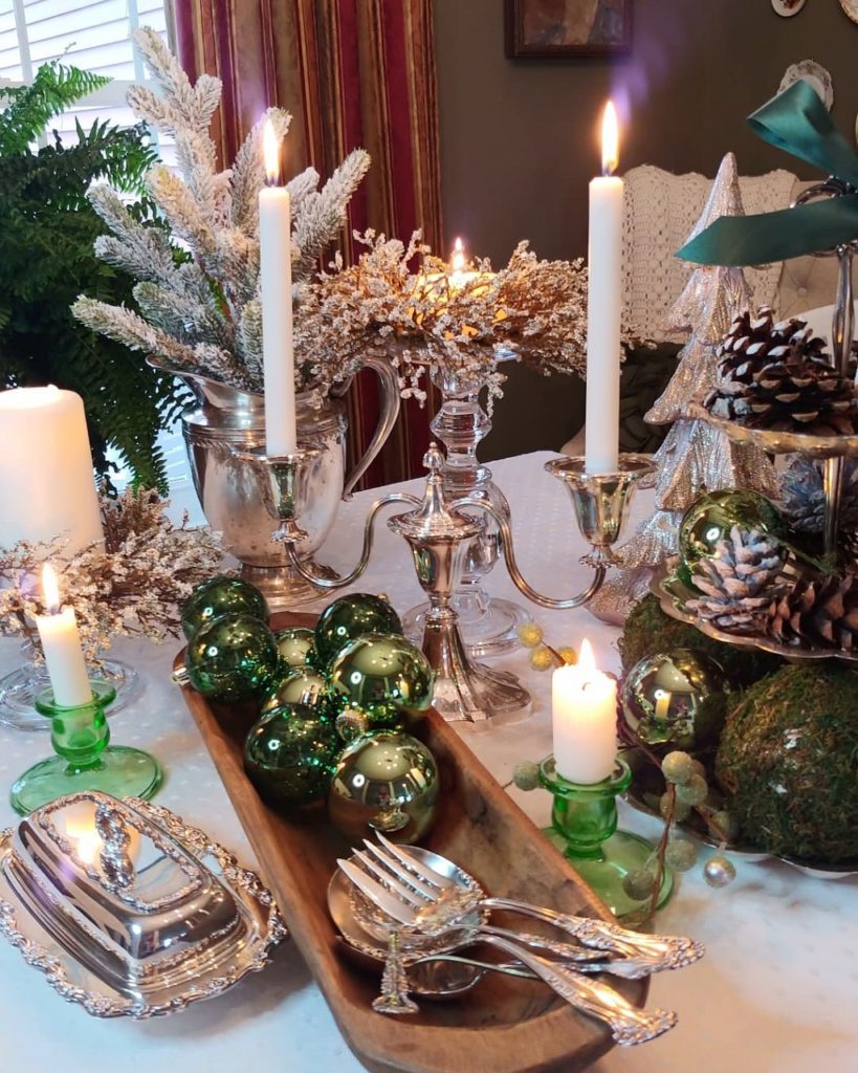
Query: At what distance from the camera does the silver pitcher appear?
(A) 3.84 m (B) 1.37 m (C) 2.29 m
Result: (B)
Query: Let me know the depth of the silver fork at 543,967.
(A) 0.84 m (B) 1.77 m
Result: (A)
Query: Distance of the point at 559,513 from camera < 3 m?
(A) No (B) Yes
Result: (B)
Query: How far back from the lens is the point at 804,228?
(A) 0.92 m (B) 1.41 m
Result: (A)
